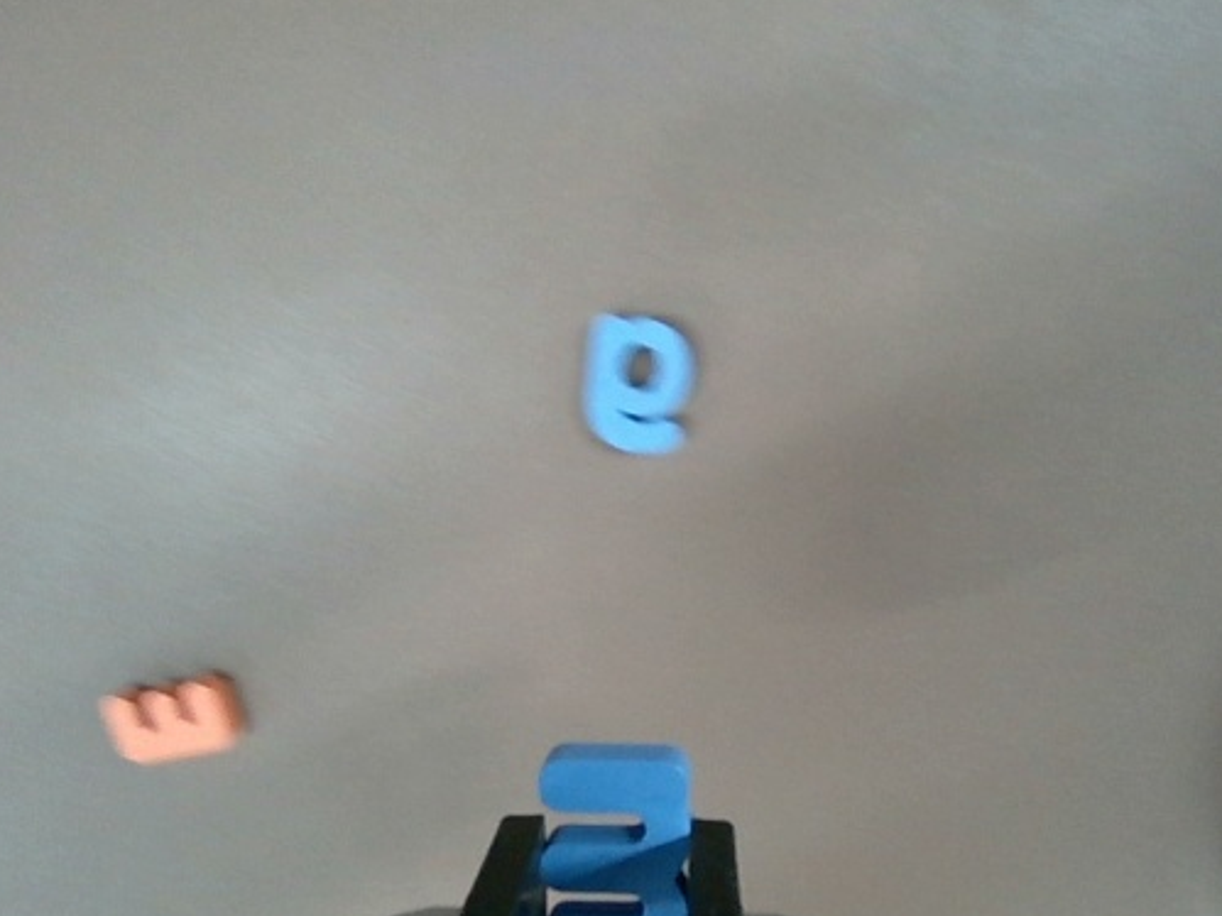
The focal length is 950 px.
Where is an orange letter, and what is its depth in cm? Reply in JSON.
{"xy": [177, 716], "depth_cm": 26.2}
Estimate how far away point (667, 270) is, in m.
0.24
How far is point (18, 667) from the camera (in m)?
0.27
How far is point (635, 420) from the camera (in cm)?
23.9
